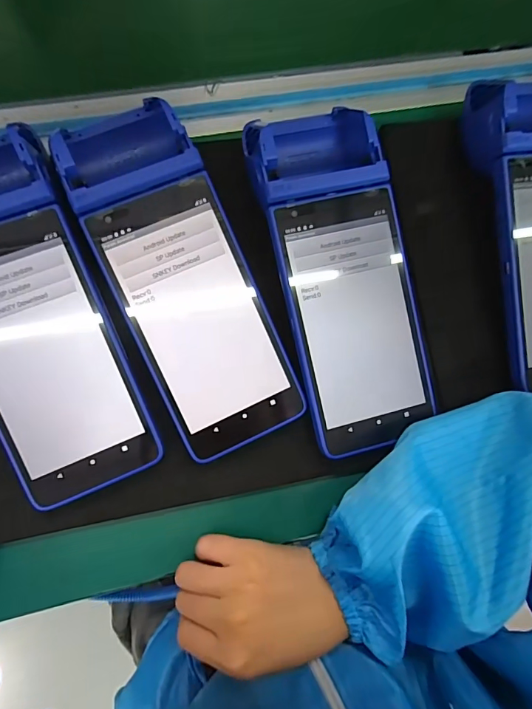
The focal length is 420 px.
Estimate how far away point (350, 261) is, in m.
0.246
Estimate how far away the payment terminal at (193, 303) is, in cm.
25.7
